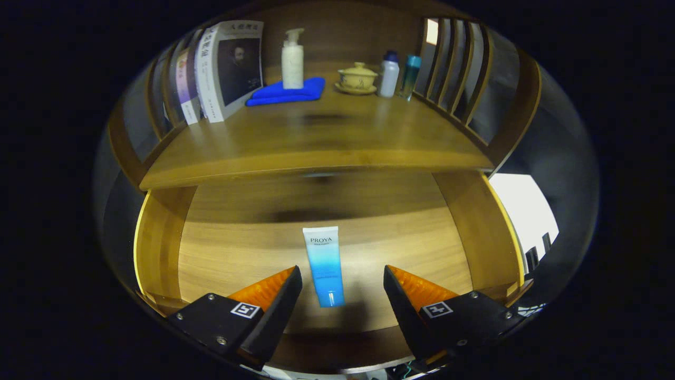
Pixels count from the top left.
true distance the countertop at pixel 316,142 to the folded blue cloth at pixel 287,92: 173 millimetres
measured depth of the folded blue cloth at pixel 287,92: 241 millimetres
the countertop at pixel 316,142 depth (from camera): 176 millimetres
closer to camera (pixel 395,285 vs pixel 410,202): pixel 395,285
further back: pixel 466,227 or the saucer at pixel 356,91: the saucer at pixel 356,91
